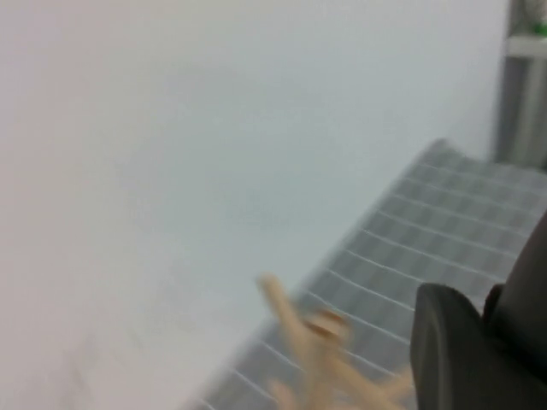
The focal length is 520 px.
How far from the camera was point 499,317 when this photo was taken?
10.3 centimetres

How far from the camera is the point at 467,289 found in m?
0.627

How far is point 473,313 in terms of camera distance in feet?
0.331

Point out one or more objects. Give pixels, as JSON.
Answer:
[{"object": "blurred stand", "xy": [313, 341]}]

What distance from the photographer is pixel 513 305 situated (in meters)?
0.102

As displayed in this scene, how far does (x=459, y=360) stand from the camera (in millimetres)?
83

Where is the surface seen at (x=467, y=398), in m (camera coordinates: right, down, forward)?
(0.026, 0.026, 0.072)

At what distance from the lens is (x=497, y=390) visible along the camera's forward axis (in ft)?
0.244

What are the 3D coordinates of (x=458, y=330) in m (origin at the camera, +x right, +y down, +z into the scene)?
(0.033, 0.021, 0.093)

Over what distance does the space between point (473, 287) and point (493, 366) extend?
0.586 meters

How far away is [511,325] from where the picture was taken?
9.9 cm

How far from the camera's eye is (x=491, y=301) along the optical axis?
0.353ft
